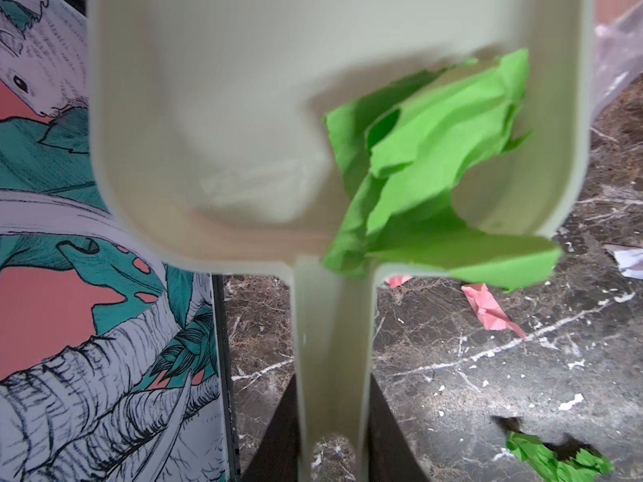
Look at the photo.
1. Copying the photo's arrangement of the pink scrap seen at 490,313 and the green scrap seen at 589,464 onto a shelf, which side would the green scrap seen at 589,464 occupy, left or right?
Right
2. If a robot used the pink scrap seen at 490,313's position as its estimate of where the green scrap seen at 589,464 is, which way would that estimate be off in the image, right or left?
Left
